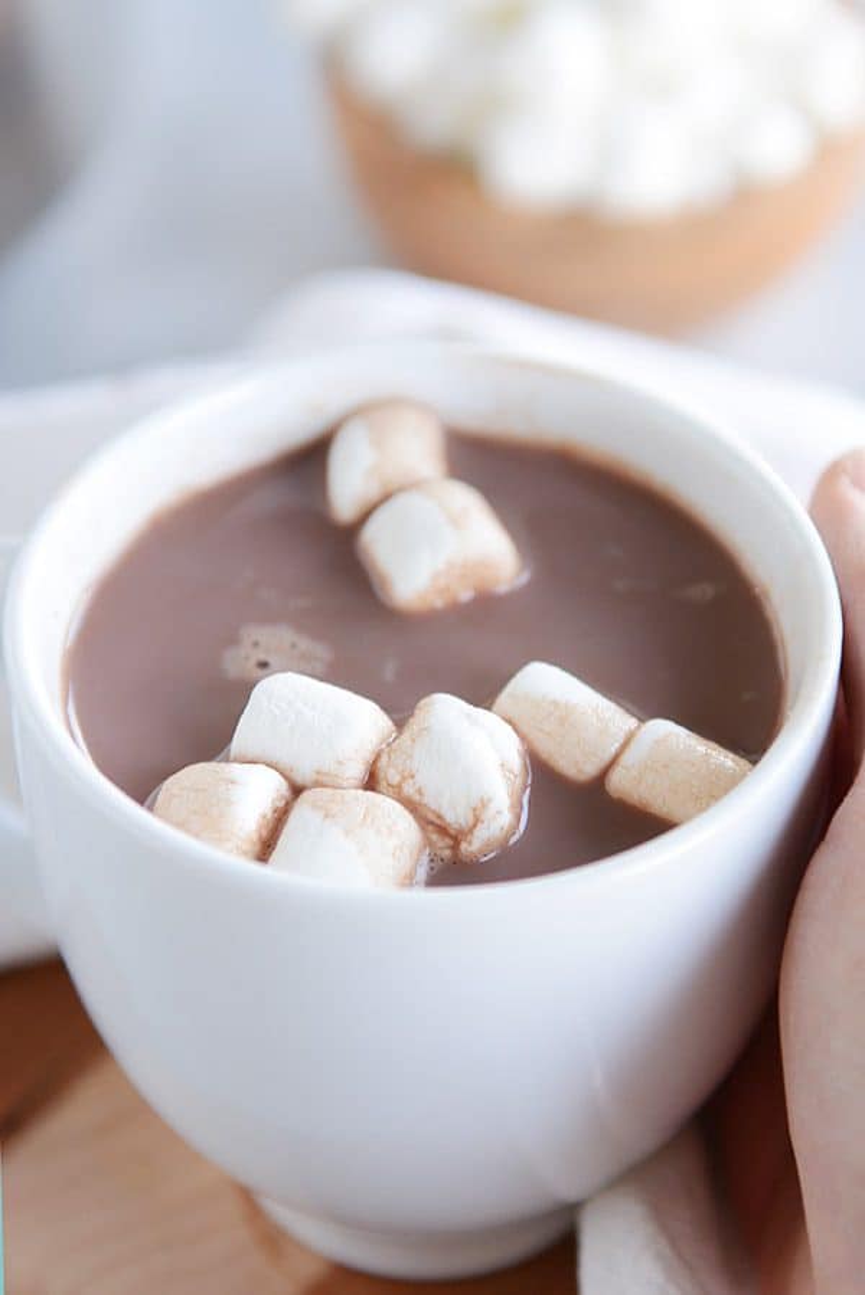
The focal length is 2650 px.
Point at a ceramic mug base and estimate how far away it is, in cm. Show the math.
Position in the image: (421, 1246)
Endpoints: (268, 1217), (562, 1235)
Apparent size = sqrt((562 - 268)^2 + (1235 - 1217)^2) = 295 px
Physical size: about 3.4 cm
Depth = focal length * physical size / apparent size = 2650 * 3.4 / 295 = 30.5 cm
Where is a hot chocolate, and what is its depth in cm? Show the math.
Position in the image: (339, 631)
Endpoints: (80, 625), (772, 631)
Apparent size = sqrt((772 - 80)^2 + (631 - 625)^2) = 692 px
Physical size: about 7.8 cm
Depth = focal length * physical size / apparent size = 2650 * 7.8 / 692 = 29.9 cm
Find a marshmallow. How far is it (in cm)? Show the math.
Position in the image: (457, 777)
Endpoints: (418, 703), (498, 849)
Apparent size = sqrt((498 - 418)^2 + (849 - 703)^2) = 166 px
Physical size: about 1.7 cm
Depth = focal length * physical size / apparent size = 2650 * 1.7 / 166 = 27.1 cm
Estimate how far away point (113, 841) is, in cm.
26.3
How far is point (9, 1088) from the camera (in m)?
0.323
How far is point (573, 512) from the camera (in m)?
0.315
